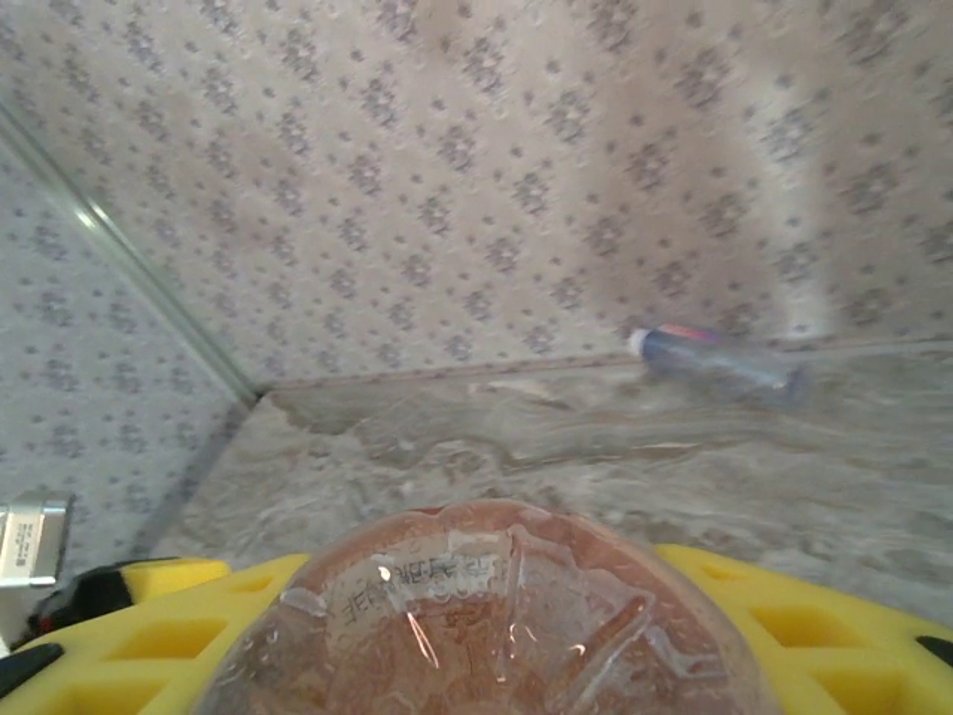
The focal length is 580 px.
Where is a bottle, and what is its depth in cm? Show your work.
Position in the image: (739, 371)
Endpoints: (630, 337), (805, 392)
Size in pixels = √((805 − 630)² + (392 − 337)²) = 183 px
Physical size ≈ 18.3 cm
Distance from the camera = focal length × physical size / size in pixels = 580 × 18.3 / 183 = 58.0 cm
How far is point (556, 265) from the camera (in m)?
0.643
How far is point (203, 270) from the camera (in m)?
0.829
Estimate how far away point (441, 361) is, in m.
0.812
